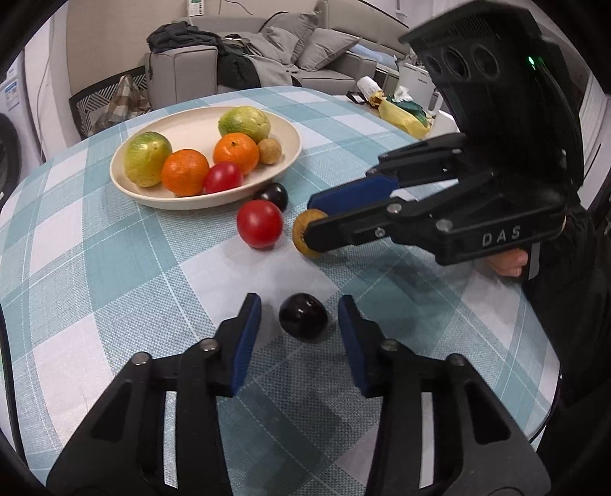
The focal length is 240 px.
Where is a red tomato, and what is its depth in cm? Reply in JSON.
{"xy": [260, 224], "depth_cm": 14.3}
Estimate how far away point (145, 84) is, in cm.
99.3
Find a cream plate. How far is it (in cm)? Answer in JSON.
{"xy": [290, 134], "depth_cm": 23.6}
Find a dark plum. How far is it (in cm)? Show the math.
Location: (272, 194)
Edges: (262, 189), (288, 201)
Size in pixels = √((288 − 262)² + (201 − 189)²) = 29 px
Physical size ≈ 2.1 cm
Distance = focal length × physical size / size in pixels = 240 × 2.1 / 29 = 17.4 cm
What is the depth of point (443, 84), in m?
0.105
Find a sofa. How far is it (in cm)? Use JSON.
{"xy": [214, 73], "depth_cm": 71.3}
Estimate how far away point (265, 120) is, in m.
0.210
